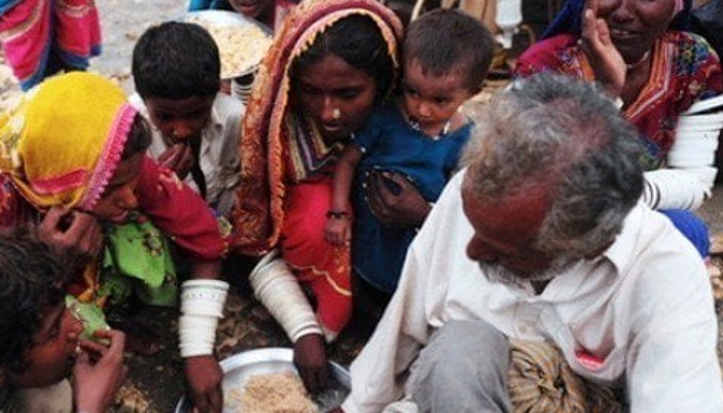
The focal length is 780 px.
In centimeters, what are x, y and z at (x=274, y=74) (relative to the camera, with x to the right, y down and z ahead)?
(-27, -41, 246)

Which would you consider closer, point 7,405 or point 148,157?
point 7,405

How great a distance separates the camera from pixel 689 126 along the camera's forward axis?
276 cm

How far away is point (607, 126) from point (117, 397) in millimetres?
1817

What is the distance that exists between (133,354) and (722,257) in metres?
2.36

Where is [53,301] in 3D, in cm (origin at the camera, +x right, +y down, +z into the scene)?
(-71, 22, 181)

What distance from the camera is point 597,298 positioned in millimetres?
1776

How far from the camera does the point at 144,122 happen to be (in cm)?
227

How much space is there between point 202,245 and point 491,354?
3.66ft

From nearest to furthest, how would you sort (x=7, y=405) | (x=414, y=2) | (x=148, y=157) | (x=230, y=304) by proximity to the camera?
(x=7, y=405), (x=148, y=157), (x=230, y=304), (x=414, y=2)

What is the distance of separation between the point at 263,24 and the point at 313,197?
107 centimetres

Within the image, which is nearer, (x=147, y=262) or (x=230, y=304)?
(x=147, y=262)

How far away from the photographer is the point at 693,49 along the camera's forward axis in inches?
106

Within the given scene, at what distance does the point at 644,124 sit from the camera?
2.75 metres

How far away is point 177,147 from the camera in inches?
102

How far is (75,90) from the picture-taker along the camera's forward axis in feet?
6.96

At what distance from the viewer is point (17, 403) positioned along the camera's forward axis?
2038 millimetres

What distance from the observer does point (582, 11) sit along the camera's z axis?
2678mm

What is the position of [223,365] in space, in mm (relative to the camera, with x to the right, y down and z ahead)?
(-453, 521, 2562)

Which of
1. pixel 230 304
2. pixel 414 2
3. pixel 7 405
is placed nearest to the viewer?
pixel 7 405

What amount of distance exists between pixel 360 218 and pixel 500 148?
48.8 inches

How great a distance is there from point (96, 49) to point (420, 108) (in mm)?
2135

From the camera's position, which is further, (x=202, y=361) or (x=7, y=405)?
(x=202, y=361)
